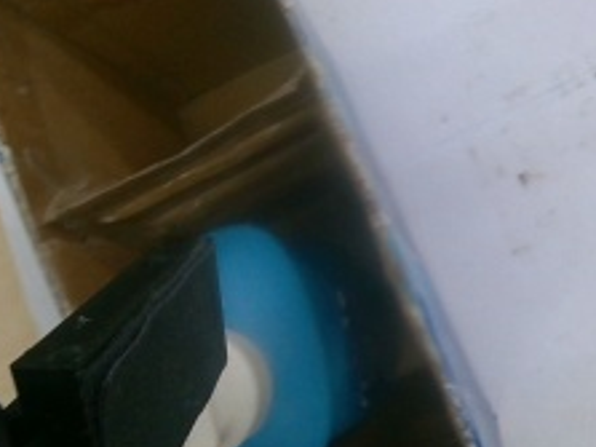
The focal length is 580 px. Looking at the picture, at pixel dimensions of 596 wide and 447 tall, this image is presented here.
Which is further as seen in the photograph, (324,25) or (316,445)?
(324,25)

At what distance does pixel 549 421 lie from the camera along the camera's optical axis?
303mm

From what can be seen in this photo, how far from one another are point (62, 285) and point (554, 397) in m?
0.252

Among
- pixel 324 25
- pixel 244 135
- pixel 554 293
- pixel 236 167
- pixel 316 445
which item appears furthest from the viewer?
pixel 324 25

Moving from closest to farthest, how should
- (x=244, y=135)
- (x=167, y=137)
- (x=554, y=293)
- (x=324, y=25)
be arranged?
(x=244, y=135) → (x=554, y=293) → (x=167, y=137) → (x=324, y=25)

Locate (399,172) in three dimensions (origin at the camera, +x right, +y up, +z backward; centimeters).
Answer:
(6.0, 3.0, -33.6)

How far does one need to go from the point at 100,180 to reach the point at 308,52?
0.109 m

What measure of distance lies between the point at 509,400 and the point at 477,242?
9.1 centimetres

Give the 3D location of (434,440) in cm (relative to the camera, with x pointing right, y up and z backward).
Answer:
(7.6, -12.1, -31.5)

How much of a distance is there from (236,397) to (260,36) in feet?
0.755

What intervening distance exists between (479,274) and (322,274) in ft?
0.482

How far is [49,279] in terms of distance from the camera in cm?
19.6

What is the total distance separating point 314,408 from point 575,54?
263mm

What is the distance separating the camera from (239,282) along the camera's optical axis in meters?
0.178

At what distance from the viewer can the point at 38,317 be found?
395 millimetres

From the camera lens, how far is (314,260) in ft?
0.684

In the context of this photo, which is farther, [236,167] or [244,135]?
[236,167]

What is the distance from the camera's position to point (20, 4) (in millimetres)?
238

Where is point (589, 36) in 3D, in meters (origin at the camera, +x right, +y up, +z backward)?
(0.170, 0.110, -0.316)

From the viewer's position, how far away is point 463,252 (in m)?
0.323

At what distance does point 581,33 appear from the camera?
0.317m

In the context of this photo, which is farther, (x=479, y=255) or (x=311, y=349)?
(x=479, y=255)

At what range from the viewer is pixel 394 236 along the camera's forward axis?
6.66 inches
